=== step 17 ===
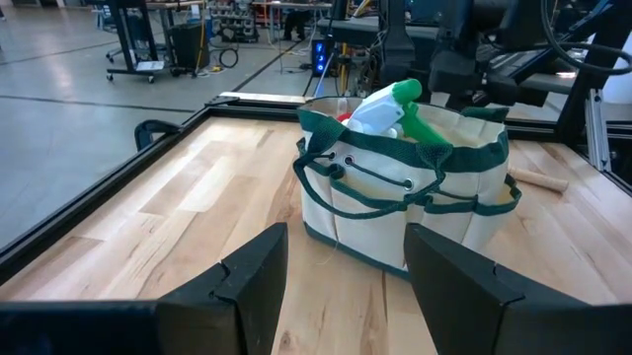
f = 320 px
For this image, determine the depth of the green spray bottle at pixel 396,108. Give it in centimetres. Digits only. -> 24.6
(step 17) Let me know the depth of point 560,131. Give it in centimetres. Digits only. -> 61.8
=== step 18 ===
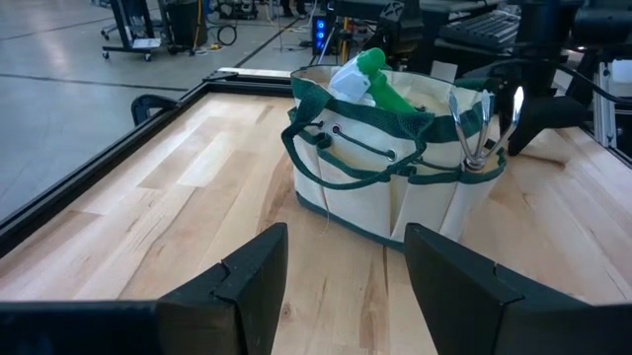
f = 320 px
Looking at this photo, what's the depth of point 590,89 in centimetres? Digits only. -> 57.0
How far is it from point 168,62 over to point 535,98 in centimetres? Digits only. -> 407.7
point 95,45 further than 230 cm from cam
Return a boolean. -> True
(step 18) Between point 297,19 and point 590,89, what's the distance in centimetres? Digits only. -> 499.6
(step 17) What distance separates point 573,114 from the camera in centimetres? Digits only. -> 59.2
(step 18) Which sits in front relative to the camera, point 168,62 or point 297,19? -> point 168,62
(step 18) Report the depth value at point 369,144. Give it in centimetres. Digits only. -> 26.0
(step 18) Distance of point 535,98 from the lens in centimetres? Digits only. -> 41.0
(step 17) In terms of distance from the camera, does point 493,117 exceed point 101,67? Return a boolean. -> False
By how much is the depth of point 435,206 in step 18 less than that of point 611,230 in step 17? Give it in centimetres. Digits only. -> 12.4
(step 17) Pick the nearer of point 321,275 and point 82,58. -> point 321,275
